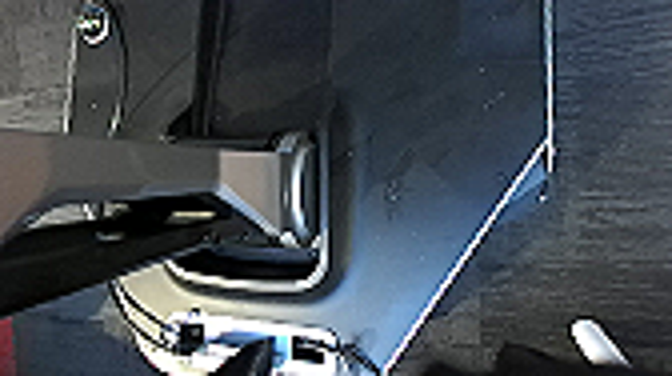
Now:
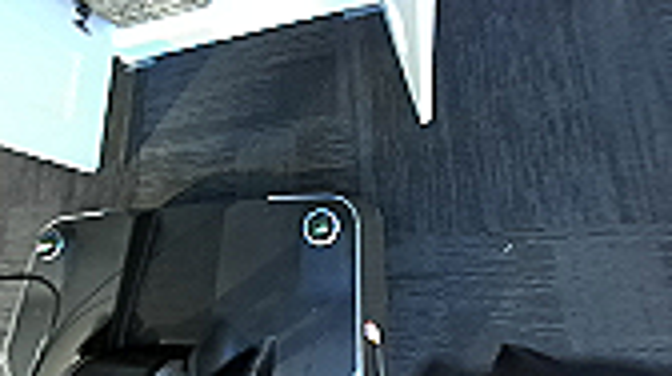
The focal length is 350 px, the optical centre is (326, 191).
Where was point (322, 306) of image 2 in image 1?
[491, 63]
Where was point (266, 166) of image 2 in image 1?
out of view
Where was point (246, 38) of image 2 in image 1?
out of view
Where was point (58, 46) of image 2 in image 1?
out of view
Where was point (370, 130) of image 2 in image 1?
out of view
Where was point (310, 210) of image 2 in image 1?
out of view
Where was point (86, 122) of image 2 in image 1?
out of view
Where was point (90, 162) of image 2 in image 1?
out of view
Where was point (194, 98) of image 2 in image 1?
out of view
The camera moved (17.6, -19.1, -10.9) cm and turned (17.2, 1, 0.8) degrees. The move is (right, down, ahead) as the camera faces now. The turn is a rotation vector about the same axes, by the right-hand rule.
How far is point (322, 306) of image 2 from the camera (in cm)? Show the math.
In image 1: (491, 63)
Lens distortion: small
Corrected for the turn = (491, 63) rotated by (-17.2, -1, -0.8) degrees = (473, 172)
Shift in x = 473 - 322 = 151 px
Pixels from centre = 473 - 326 = 147 px
Depth = (focal length * move right - pixels from centre * move ahead) / shift = (350 * 17.6 - 147 * (-10.9)) / 151 = (6160 - (-1602.3)) / 151 = 7762.3 / 151 = 51.4 cm
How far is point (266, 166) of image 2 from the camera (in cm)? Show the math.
In image 1: out of view, so can't triangulate
Estimated depth ≈ 91.9 cm
